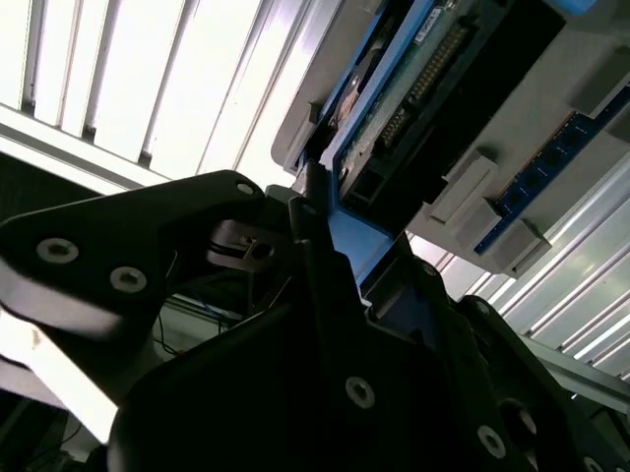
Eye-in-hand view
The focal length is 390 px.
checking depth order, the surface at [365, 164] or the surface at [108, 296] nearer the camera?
the surface at [108, 296]
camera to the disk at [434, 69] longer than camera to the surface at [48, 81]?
no
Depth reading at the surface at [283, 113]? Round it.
approx. 26 cm
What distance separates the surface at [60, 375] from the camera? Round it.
approx. 6 cm
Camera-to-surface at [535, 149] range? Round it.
approx. 26 cm
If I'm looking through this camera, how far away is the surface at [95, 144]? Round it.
approx. 27 cm
